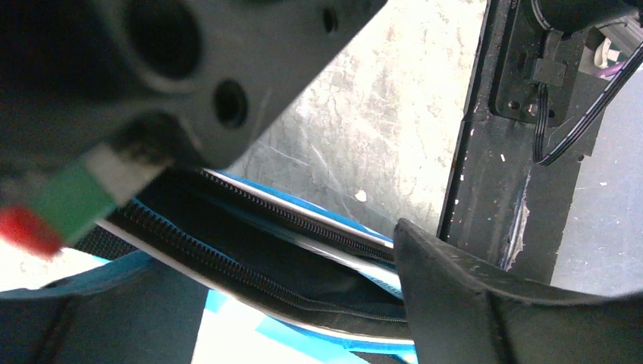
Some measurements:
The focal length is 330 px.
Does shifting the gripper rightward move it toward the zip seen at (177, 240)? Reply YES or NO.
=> NO
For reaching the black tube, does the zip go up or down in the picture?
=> up
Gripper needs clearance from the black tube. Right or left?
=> left
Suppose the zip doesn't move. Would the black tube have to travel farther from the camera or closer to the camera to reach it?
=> closer
